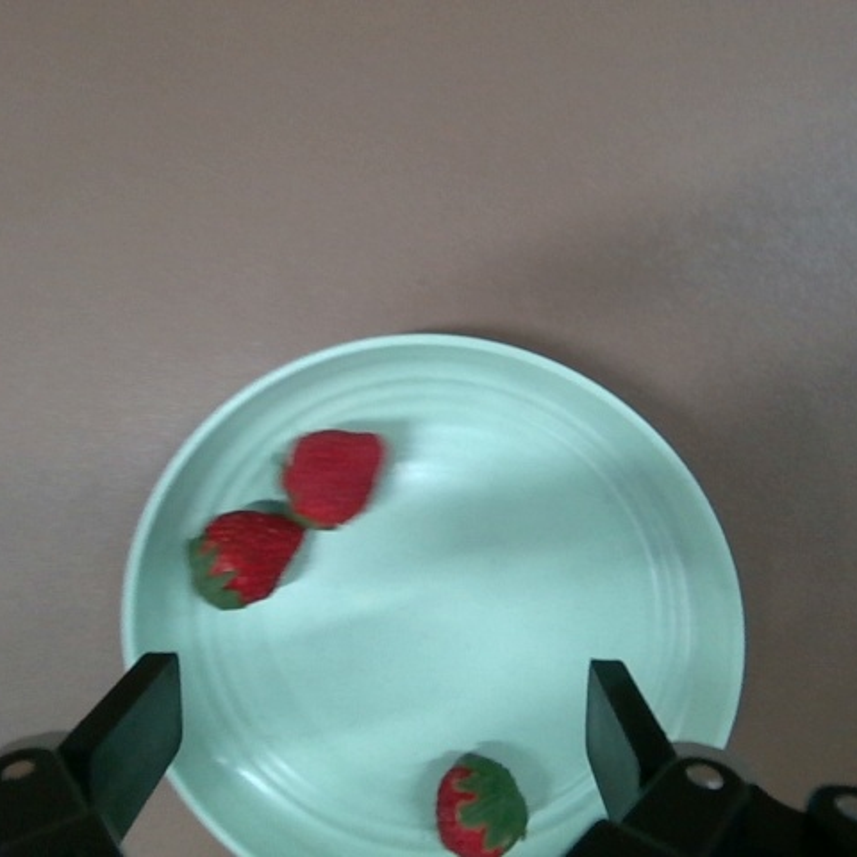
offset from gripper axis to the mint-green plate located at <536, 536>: 47 mm to the right / 22 mm up
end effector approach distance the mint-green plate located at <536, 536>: 72 mm
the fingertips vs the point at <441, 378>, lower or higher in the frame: lower
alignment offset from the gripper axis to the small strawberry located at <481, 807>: 27 mm to the right / 65 mm down
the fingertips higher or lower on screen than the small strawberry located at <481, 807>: higher
